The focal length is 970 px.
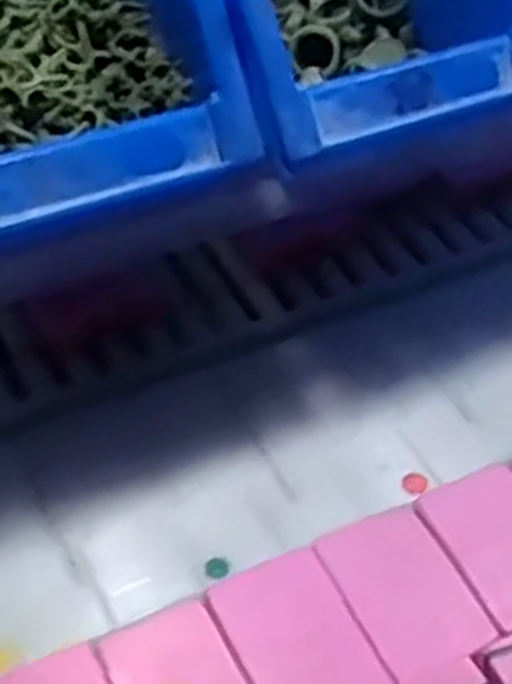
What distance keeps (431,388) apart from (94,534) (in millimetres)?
171

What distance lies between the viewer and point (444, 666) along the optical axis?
0.335 m

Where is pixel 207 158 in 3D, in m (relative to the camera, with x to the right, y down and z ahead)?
(-0.017, -0.063, 0.353)

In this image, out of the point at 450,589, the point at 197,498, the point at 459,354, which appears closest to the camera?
the point at 450,589

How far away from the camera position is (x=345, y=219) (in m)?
0.547

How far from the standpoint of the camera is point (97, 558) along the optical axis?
39.0cm

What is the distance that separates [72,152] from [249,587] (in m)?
0.170

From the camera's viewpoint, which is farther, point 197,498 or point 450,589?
point 197,498

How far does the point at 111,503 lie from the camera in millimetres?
409

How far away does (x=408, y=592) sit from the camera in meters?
0.363

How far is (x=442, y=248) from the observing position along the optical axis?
53.5cm

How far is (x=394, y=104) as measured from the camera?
1.228 ft

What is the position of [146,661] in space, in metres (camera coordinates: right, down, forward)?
(-0.040, 0.118, 0.348)

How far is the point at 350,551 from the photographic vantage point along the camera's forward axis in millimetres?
376

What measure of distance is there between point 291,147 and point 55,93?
0.088 m

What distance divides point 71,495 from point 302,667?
130mm

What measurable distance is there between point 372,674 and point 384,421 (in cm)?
13.2

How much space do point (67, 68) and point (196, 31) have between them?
5.5 cm

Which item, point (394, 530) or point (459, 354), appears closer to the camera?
point (394, 530)

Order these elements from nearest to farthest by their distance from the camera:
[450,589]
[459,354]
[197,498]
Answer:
[450,589], [197,498], [459,354]

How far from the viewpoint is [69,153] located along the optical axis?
342 millimetres

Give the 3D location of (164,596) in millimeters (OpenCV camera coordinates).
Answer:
(-36, 102, 379)
